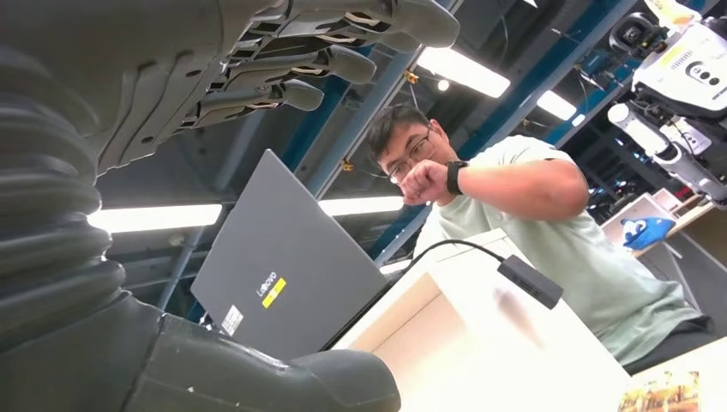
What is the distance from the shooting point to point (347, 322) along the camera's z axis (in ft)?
1.621

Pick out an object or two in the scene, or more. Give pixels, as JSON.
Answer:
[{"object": "laptop", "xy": [284, 274]}]

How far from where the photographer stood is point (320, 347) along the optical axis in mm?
522
